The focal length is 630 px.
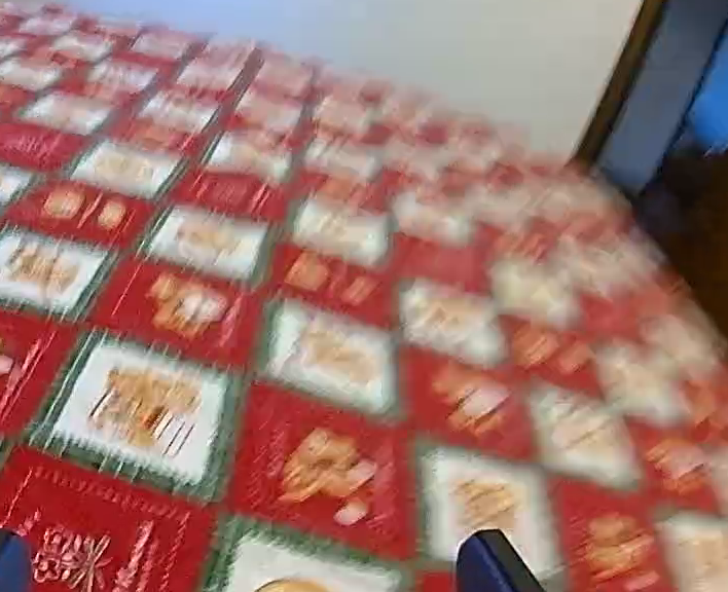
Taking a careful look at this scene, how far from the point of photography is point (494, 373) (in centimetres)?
41.8

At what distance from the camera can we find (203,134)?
1.915 feet

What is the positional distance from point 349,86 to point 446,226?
1.416 ft

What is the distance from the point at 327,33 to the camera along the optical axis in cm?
174.4

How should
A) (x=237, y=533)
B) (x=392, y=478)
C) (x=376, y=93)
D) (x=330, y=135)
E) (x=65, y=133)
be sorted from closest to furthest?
1. (x=237, y=533)
2. (x=392, y=478)
3. (x=65, y=133)
4. (x=330, y=135)
5. (x=376, y=93)

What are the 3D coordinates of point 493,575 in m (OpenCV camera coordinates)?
(0.024, 0.047, 0.100)

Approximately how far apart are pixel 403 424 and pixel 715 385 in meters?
0.381

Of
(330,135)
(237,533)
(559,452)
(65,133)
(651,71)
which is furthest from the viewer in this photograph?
(651,71)

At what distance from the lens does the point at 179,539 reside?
0.231 meters

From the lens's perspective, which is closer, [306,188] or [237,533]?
[237,533]

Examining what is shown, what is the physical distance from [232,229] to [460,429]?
0.214 meters

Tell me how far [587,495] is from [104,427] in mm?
273

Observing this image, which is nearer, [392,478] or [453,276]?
[392,478]

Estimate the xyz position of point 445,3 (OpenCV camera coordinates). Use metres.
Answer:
(0.271, -0.861, 1.730)

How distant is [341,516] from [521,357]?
22.3cm

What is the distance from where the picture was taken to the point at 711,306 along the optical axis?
222.3 centimetres

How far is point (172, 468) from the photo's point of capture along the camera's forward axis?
0.849ft

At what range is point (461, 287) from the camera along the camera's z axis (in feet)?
1.650

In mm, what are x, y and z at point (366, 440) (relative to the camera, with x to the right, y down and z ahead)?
(2, 73, 320)

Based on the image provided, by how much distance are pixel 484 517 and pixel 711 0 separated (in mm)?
3939

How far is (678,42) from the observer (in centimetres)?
323.8

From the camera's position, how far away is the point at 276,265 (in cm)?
42.9

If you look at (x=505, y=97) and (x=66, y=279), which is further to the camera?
(x=505, y=97)
